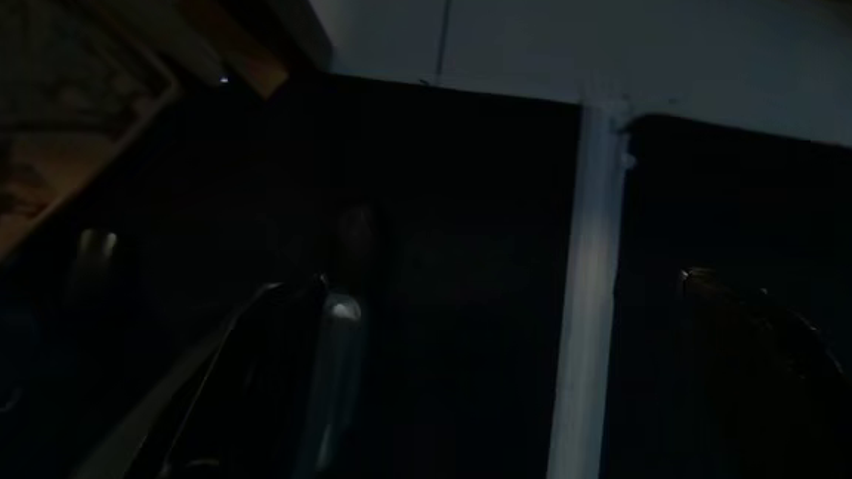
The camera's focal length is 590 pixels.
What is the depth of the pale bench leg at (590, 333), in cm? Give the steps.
Physical size ≈ 5.4 cm
Endpoints: (561, 330), (609, 335)
Size in pixels = √((609 − 561)² + (335 − 330)²) = 48 px
Depth = focal length × physical size / size in pixels = 590 × 5.4 / 48 = 66.4 cm
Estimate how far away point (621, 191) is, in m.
0.661
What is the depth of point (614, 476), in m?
0.647
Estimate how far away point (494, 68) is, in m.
0.681
